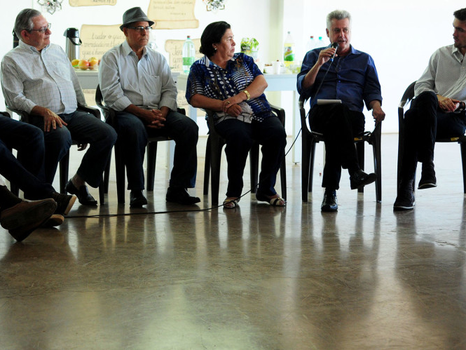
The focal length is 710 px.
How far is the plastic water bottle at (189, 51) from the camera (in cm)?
585.5
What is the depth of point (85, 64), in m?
5.234
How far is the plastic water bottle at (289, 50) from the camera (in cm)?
569.1
